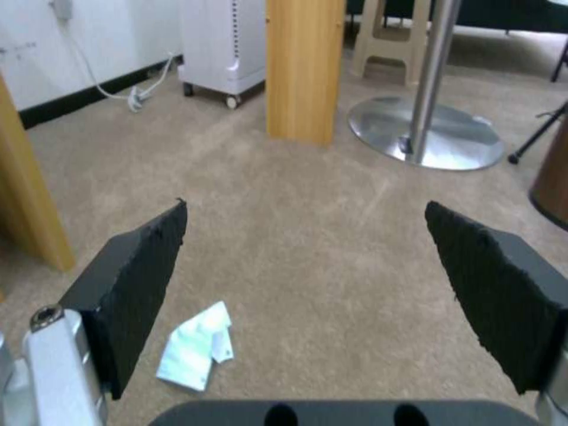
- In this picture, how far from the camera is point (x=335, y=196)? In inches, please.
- 30.2 inches
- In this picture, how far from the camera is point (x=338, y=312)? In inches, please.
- 20.4 inches
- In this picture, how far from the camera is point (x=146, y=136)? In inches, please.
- 39.6 inches
